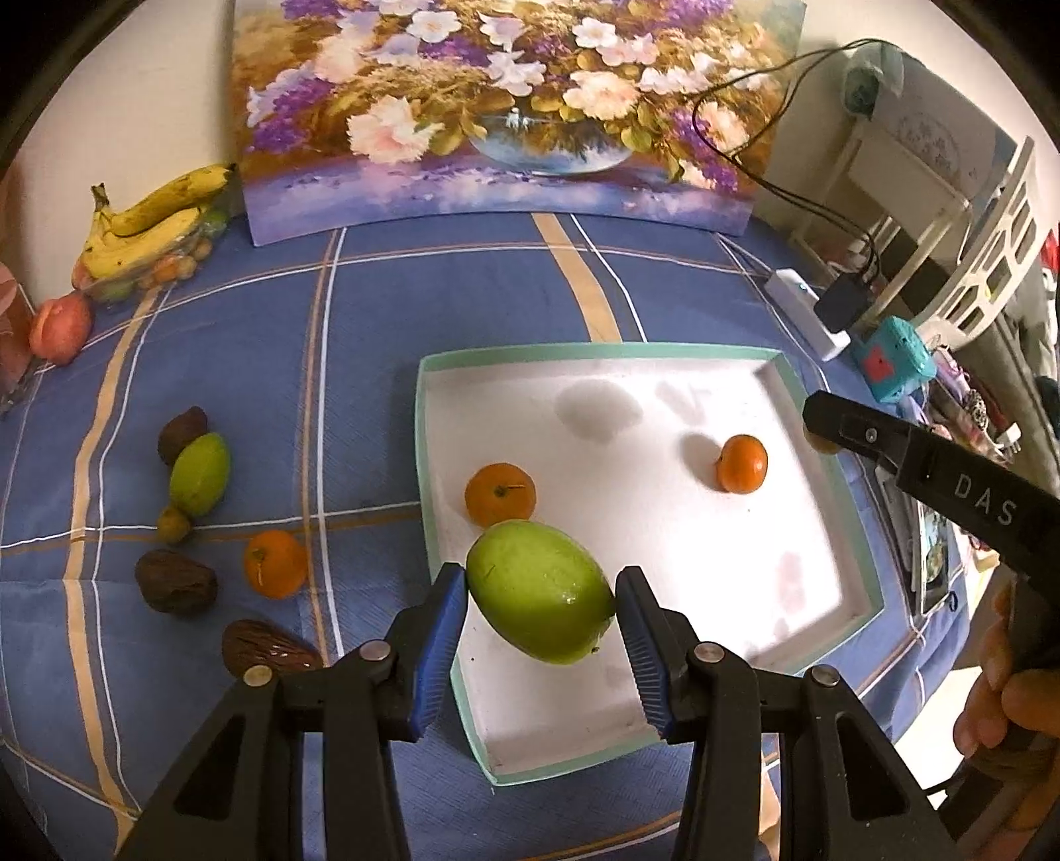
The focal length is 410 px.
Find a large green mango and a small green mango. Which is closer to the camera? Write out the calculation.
Large green mango: at (540, 590), depth ≈ 10.4 cm
Small green mango: at (199, 474), depth ≈ 17.0 cm
Compare the depths: 10.4 < 17.0
Closer: large green mango
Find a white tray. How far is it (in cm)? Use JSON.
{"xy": [662, 552], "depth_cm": 22.5}
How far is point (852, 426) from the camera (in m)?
0.118
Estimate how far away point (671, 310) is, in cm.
31.8
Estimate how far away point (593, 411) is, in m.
0.259
